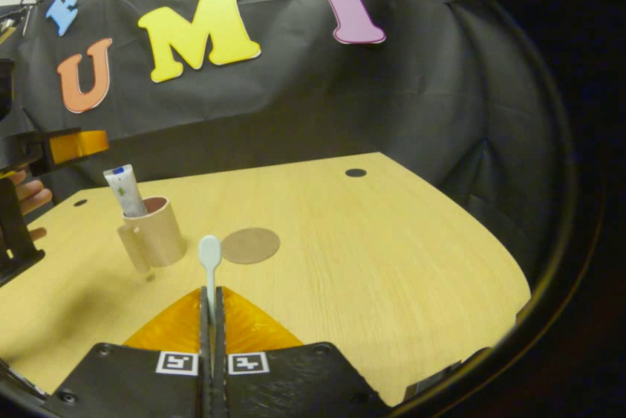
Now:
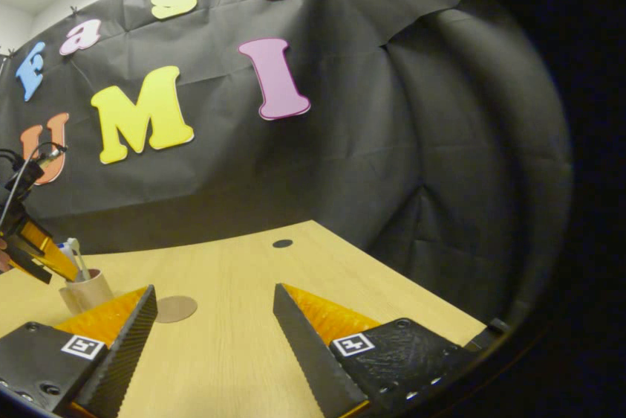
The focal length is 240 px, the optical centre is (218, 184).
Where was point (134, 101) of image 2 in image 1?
[190, 19]
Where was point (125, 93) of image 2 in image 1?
[177, 12]
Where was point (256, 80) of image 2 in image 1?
[328, 5]
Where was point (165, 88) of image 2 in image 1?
[225, 6]
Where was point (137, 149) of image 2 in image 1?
[195, 65]
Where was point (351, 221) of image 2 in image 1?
[416, 159]
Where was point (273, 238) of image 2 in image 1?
[345, 166]
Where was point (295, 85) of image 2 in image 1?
[369, 17]
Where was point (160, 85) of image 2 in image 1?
[219, 3]
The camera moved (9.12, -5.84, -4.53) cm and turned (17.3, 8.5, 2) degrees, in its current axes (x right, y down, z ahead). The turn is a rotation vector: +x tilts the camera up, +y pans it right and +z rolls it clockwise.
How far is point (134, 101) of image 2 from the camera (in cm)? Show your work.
Same point in image 1: (190, 19)
Lens distortion: too large to triangulate
Depth by eye: about 76.7 cm
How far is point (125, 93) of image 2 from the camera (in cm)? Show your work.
Same point in image 1: (177, 12)
Lens distortion: too large to triangulate
Depth by eye: about 77.3 cm
